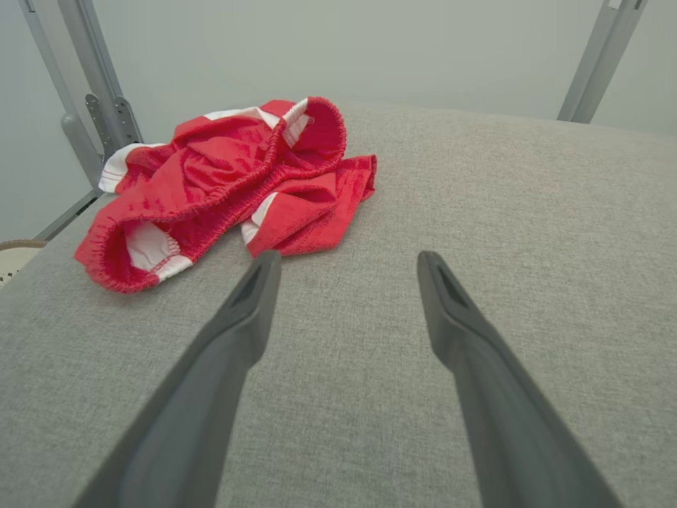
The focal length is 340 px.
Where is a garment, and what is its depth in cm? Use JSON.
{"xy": [249, 168], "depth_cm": 24.6}
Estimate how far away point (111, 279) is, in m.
0.178
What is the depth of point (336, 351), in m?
0.176
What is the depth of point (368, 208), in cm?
25.4
